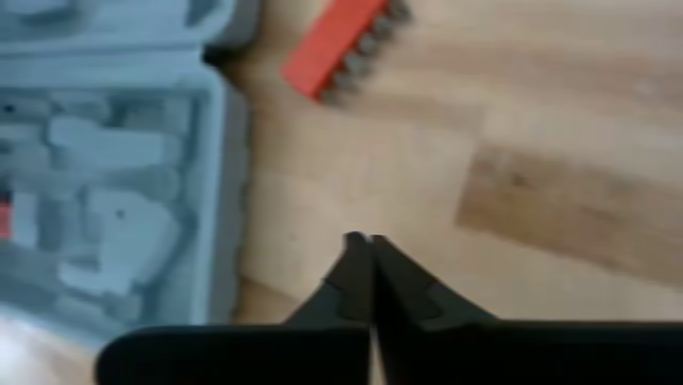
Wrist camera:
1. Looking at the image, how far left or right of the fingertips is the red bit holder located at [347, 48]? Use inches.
0.3 inches left
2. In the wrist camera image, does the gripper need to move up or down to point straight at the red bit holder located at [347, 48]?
Up
